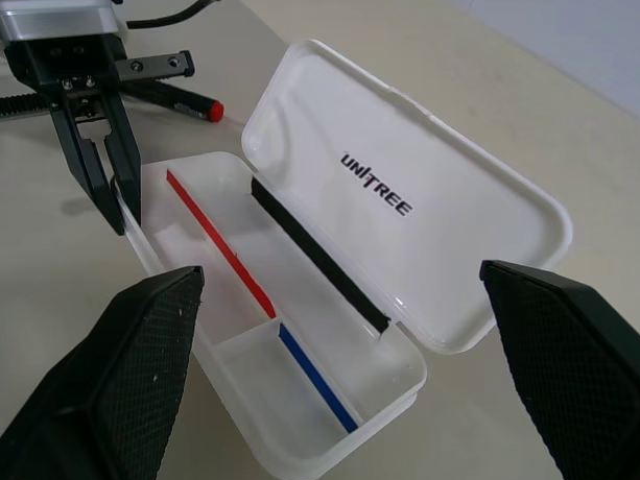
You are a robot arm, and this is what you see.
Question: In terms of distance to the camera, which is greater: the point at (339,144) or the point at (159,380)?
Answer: point at (339,144)

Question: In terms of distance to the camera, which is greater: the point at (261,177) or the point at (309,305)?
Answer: point at (261,177)

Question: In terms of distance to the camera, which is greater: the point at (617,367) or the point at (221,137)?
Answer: point at (221,137)

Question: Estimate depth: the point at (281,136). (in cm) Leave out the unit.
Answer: 27.2

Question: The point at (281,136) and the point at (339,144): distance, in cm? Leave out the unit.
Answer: 4.7

